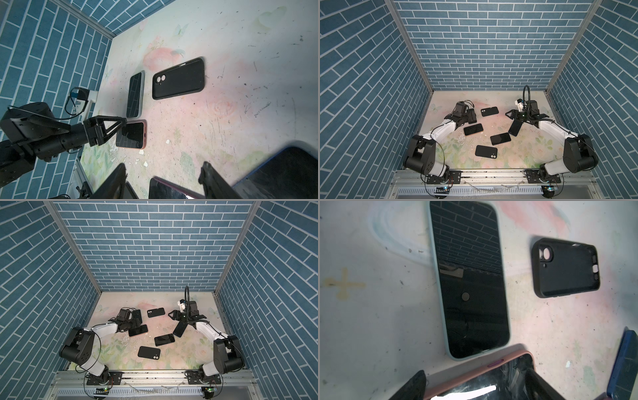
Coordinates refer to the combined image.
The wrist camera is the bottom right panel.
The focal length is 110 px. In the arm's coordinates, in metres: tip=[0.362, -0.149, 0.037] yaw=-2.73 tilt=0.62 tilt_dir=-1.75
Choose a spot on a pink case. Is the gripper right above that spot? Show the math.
Pink case: at (469, 377)
Spot straight below the gripper: (464, 362)
Gap right in the picture ≈ 0.002 m
Gap up in the picture ≈ -0.011 m
Picture right, in the arm's axes = (cos(yaw), sin(yaw)) = (cos(-2.73), sin(-2.73)) = (-0.916, -0.400)
Picture up, in the arm's axes = (-sin(yaw), cos(yaw)) = (0.400, -0.916)
Move = gap right * picture right + gap up * picture up = 0.002 * (-0.916, -0.400) + (-0.011) * (0.400, -0.916) = (-0.006, 0.009) m
New position = tip + move = (0.362, -0.149) + (-0.006, 0.009) = (0.356, -0.140) m
Length of the move = sqrt((-0.006)^2 + 0.009^2) = 0.011 m
Lined up (within 0.02 m)? 0.011 < 0.02, so yes
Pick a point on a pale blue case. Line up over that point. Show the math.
Pale blue case: at (467, 278)
Spot straight below the gripper: (464, 362)
Gap right in the picture ≈ 0.000 m
Gap up in the picture ≈ 0.081 m
Picture right, in the arm's axes = (cos(yaw), sin(yaw)) = (cos(-2.73), sin(-2.73)) = (-0.916, -0.400)
Picture up, in the arm's axes = (-sin(yaw), cos(yaw)) = (0.400, -0.916)
Move = gap right * picture right + gap up * picture up = 0.000 * (-0.916, -0.400) + 0.081 * (0.400, -0.916) = (0.032, -0.074) m
New position = tip + move = (0.362, -0.149) + (0.032, -0.074) = (0.394, -0.223) m
Length of the move = sqrt(0.032^2 + (-0.074)^2) = 0.081 m
Lined up before the move (within 0.02 m)? 0.081 >= 0.02, so no
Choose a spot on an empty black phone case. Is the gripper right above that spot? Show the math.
Empty black phone case: at (564, 268)
Spot straight below the gripper: (464, 362)
Gap right in the picture ≈ 0.159 m
Gap up in the picture ≈ 0.113 m
Picture right, in the arm's axes = (cos(yaw), sin(yaw)) = (cos(-2.73), sin(-2.73)) = (-0.916, -0.400)
Picture up, in the arm's axes = (-sin(yaw), cos(yaw)) = (0.400, -0.916)
Move = gap right * picture right + gap up * picture up = 0.159 * (-0.916, -0.400) + 0.113 * (0.400, -0.916) = (-0.100, -0.167) m
New position = tip + move = (0.362, -0.149) + (-0.100, -0.167) = (0.262, -0.316) m
Length of the move = sqrt((-0.100)^2 + (-0.167)^2) = 0.195 m
Lined up (within 0.02 m)? 0.195 >= 0.02, so no
